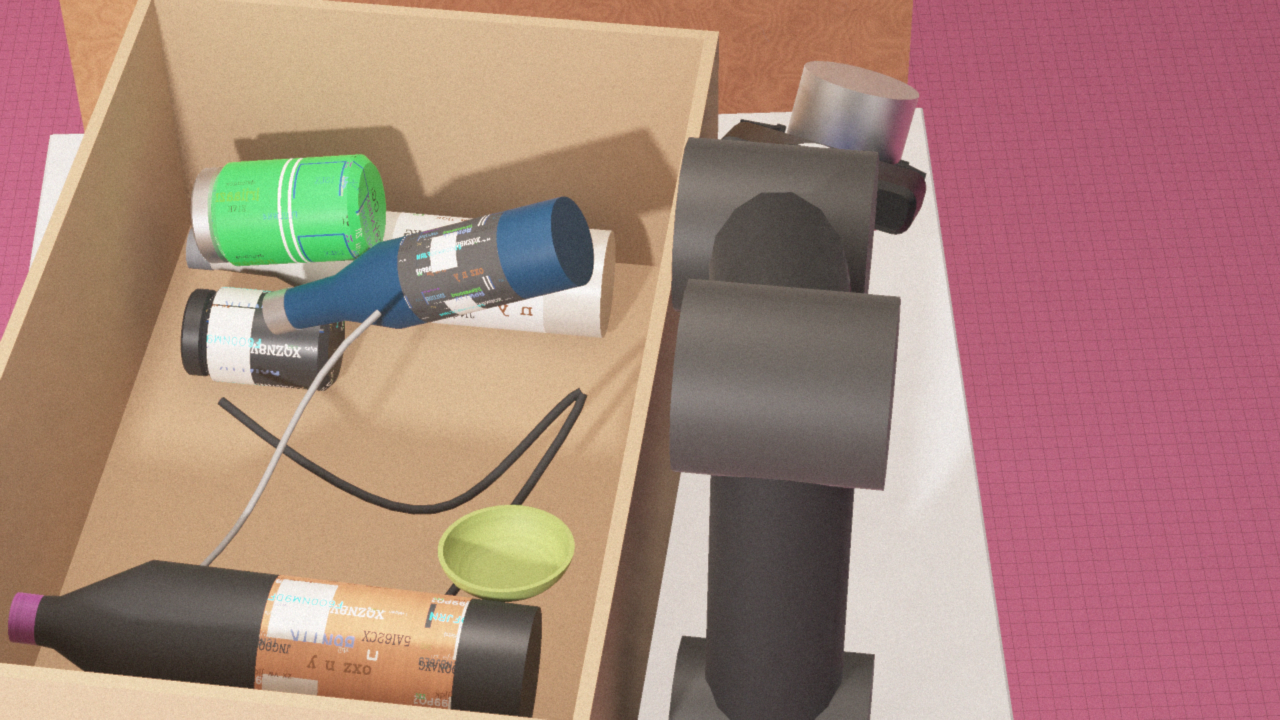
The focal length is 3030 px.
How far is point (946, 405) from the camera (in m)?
2.106
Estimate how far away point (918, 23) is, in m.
3.357
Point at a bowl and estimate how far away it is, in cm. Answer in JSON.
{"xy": [506, 552], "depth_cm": 183.9}
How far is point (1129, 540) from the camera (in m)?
2.825
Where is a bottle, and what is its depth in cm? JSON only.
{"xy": [293, 637], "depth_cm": 175.1}
